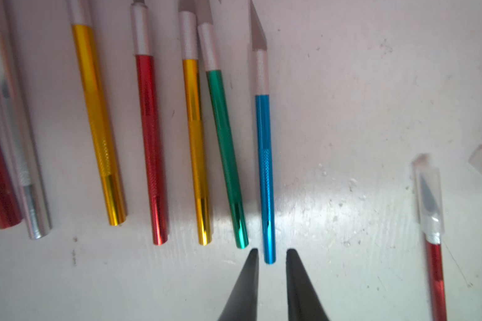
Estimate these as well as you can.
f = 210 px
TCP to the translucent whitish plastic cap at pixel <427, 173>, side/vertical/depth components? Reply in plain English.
Seen from the gripper's frame, the fingertips reach the translucent whitish plastic cap at pixel <427, 173> by moving 97 millimetres to the right, 14 millimetres up and 46 millimetres forward.

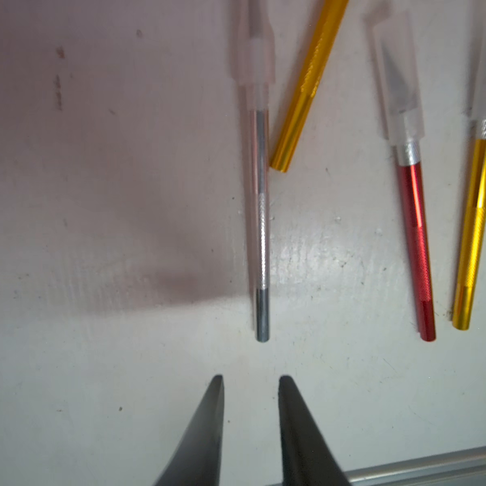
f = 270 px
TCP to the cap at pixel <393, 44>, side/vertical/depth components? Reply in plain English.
Seen from the gripper's frame, the fingertips reach the cap at pixel <393, 44> by moving 52 millimetres to the right, 103 millimetres up and 56 millimetres forward.

